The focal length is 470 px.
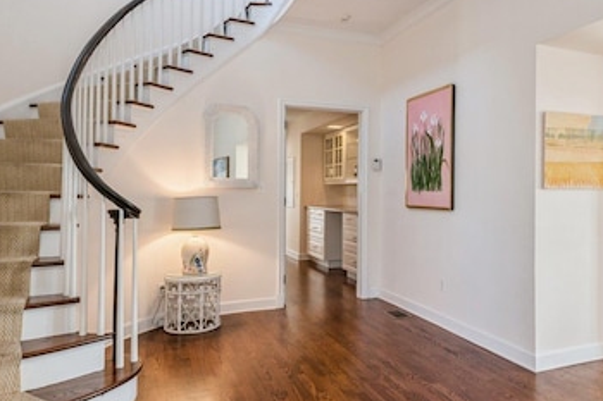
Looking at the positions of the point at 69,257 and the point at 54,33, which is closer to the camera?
the point at 69,257

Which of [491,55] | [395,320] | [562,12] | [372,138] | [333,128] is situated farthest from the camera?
[333,128]

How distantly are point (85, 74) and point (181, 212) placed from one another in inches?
51.7

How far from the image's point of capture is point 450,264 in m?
4.12

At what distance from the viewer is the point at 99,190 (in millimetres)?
2924

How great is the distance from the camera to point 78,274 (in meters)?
3.20

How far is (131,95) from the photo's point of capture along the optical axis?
4.46 m

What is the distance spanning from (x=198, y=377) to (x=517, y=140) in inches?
109

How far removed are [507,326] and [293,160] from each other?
553 cm

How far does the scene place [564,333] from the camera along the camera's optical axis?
318cm

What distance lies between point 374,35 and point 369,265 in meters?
2.61

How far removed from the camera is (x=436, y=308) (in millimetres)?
4305

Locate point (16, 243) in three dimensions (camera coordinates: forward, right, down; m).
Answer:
(3.30, -1.76, 0.27)

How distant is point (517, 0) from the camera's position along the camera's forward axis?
325cm

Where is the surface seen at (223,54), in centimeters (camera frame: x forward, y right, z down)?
(481, -72, -143)

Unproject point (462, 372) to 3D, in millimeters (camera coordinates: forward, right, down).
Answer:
(3139, 1122, 1190)

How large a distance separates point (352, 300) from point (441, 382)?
7.83ft

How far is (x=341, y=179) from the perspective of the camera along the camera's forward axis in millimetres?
7137

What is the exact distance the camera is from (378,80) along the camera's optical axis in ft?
17.7

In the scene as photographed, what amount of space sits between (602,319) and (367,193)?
2.73 meters

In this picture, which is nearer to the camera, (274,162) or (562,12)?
(562,12)

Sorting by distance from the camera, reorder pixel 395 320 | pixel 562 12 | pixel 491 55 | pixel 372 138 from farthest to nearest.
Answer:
pixel 372 138 → pixel 395 320 → pixel 491 55 → pixel 562 12
